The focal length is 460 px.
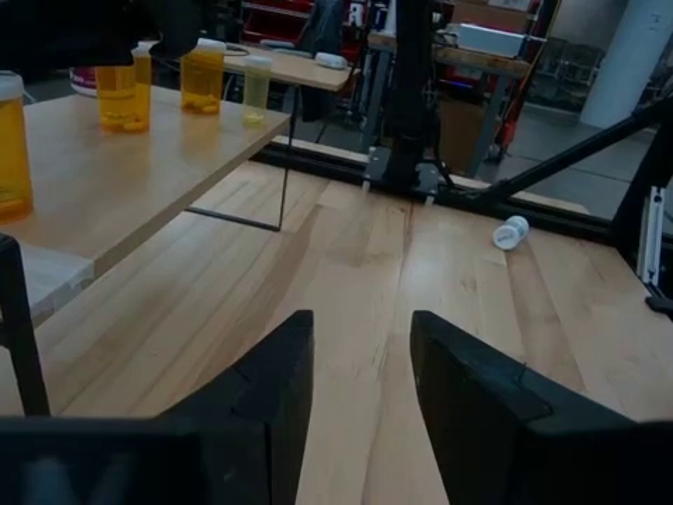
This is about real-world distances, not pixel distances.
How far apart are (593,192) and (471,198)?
305.2 cm

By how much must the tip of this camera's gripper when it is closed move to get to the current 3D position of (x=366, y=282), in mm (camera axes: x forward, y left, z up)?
(406, -26, -14)

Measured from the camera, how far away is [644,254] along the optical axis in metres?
0.674

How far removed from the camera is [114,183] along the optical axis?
282 mm

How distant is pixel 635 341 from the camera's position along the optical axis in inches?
20.05

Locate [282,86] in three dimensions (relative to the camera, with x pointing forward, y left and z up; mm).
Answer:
(2486, 297, 910)

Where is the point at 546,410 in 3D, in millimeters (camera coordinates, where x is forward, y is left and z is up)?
(62, -29, -22)

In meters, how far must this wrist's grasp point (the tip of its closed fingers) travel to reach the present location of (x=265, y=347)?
0.034

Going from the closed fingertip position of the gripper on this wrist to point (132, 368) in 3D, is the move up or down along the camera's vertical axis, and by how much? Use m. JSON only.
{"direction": "down", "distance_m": 0.069}

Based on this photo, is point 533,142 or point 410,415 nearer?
point 410,415

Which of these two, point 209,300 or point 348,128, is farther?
point 348,128

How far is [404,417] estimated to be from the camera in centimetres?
35.3

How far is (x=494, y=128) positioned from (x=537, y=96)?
9.974 ft

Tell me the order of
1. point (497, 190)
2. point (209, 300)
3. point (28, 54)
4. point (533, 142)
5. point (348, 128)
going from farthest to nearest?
point (533, 142) > point (348, 128) > point (497, 190) > point (209, 300) > point (28, 54)

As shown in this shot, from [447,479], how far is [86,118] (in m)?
0.408

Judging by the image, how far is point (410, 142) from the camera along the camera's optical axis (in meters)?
0.740

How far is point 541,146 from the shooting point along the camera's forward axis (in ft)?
13.738

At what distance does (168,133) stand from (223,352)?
0.629ft

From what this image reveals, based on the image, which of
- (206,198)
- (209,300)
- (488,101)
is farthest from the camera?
(488,101)

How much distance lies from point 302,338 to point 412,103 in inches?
25.56

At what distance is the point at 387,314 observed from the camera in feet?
1.534

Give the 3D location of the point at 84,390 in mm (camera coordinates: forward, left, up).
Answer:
(319, 180, -99)

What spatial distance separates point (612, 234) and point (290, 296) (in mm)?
577

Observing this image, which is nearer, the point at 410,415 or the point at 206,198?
the point at 410,415

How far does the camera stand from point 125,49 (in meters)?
0.227

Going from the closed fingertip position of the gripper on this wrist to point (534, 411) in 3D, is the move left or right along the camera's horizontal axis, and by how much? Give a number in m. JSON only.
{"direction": "right", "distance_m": 0.019}

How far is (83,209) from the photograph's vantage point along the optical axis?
0.807ft
